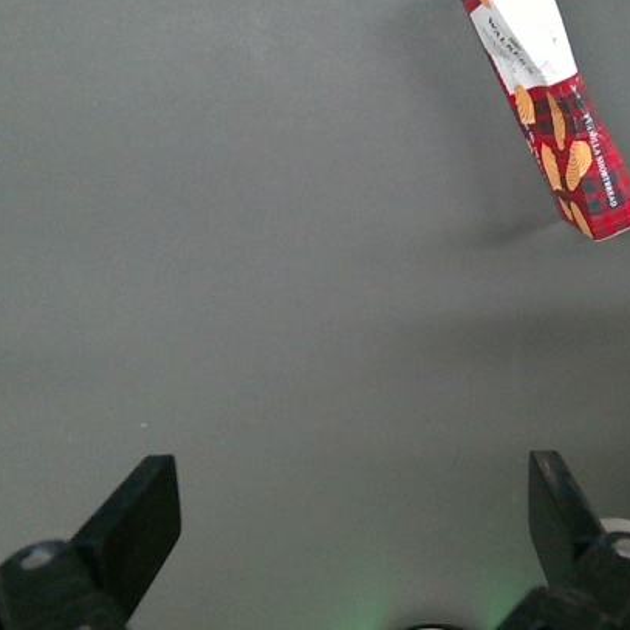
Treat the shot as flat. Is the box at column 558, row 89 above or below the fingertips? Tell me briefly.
The box at column 558, row 89 appears above the fingertips in the shot.

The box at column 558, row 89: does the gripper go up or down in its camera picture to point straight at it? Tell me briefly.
Up, in the image.

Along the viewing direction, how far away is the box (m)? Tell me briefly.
0.410 m, roughly.

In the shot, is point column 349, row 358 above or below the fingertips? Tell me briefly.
In the shot, point column 349, row 358 is above the fingertips.

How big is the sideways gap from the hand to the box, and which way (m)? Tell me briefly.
For the box: 0.127 m to the right.

